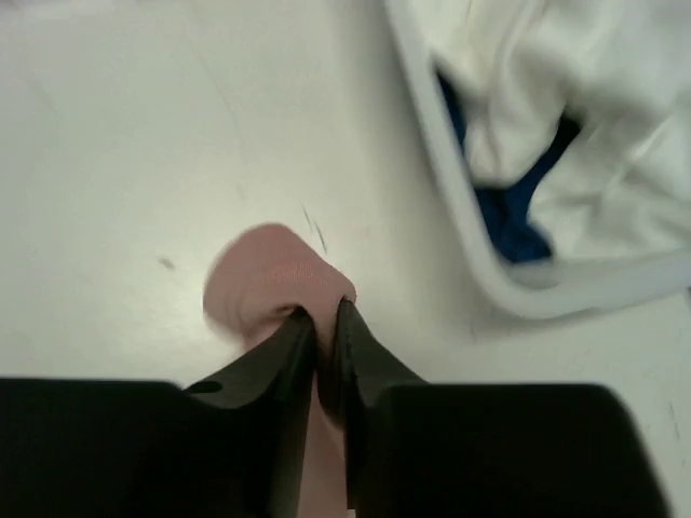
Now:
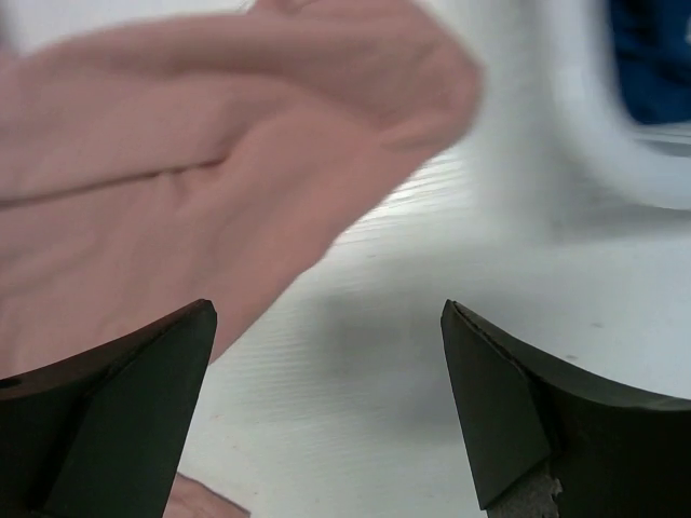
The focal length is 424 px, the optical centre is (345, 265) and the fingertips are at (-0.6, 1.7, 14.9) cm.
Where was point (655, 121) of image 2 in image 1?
[518, 262]
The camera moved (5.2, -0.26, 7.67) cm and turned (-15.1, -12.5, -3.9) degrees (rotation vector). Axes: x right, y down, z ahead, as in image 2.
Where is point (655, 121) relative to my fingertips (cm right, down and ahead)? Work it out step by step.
Match in image 1: (518, 262)
Lens distortion: small, but the shift is too small to rely on once the turn is undone
Depth by eye ≈ 17.4 cm
Right of the camera ≈ 12.9 cm
Down from the camera ≈ -6.0 cm
From the fingertips = (right, down, depth) − fingertips = (12.9, -6.0, 17.4) − (-0.6, 1.7, 14.9) = (13.5, -7.7, 2.5) cm
If I closed now, would that point be between the fingertips? no
